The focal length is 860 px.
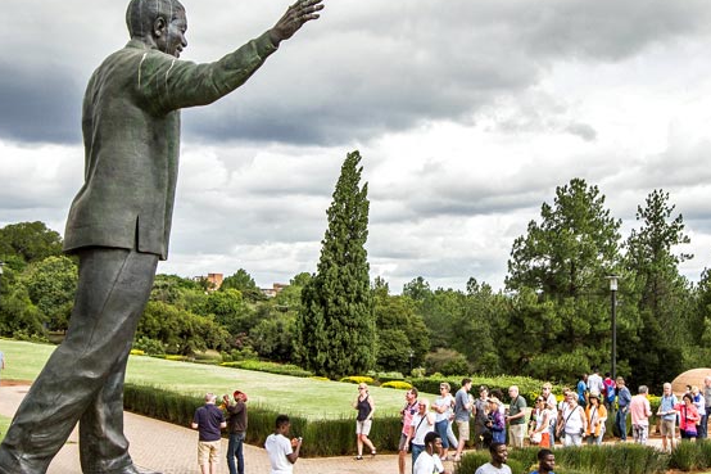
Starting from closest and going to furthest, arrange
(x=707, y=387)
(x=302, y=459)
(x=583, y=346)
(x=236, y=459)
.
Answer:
(x=236, y=459) → (x=302, y=459) → (x=707, y=387) → (x=583, y=346)

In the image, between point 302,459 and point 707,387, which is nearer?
point 302,459

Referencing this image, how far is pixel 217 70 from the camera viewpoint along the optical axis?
9.98 metres

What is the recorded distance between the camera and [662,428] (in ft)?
62.1

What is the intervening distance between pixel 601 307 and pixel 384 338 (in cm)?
2360

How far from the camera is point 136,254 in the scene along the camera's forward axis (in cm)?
1128

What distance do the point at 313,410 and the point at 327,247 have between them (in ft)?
60.5

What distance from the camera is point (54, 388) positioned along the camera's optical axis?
430 inches

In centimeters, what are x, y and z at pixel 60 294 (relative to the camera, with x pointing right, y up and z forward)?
(-2160, -425, 6359)

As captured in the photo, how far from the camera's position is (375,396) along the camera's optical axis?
99.0 feet

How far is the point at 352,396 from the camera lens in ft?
98.2

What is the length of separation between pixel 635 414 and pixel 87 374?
12020 millimetres

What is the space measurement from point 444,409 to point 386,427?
9.30 ft

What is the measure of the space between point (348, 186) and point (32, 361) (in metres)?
16.7

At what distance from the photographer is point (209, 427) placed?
12.7 meters

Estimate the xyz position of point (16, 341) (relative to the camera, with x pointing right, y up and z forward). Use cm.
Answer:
(-1874, -575, 4789)

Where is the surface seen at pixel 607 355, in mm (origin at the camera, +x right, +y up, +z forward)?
(12398, -5805, 41870)

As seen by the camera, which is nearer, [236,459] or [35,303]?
[236,459]

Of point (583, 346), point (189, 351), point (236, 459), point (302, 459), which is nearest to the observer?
point (236, 459)

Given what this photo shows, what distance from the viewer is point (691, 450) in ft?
54.8

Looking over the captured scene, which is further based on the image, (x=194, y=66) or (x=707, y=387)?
(x=707, y=387)

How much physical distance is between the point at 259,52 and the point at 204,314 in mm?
67993

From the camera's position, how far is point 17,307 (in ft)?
180
